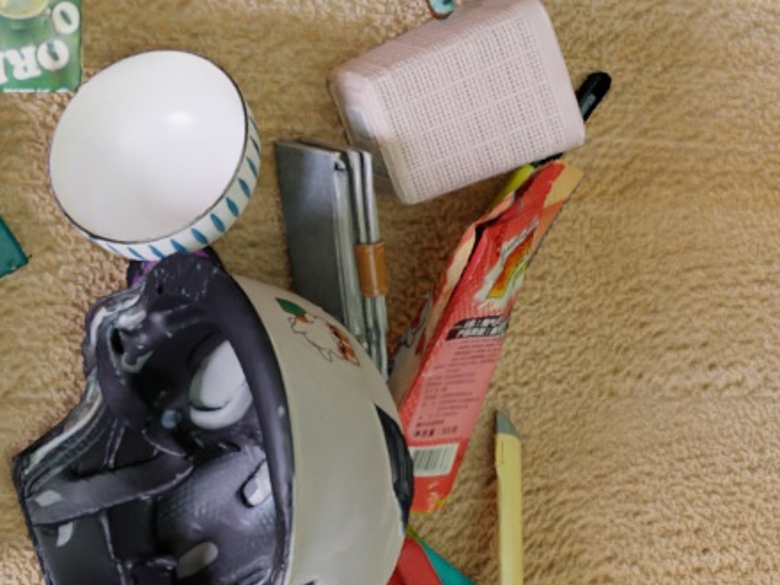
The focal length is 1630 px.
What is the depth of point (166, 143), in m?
0.86
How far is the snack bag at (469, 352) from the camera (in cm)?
91.9
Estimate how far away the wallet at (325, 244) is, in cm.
91.7
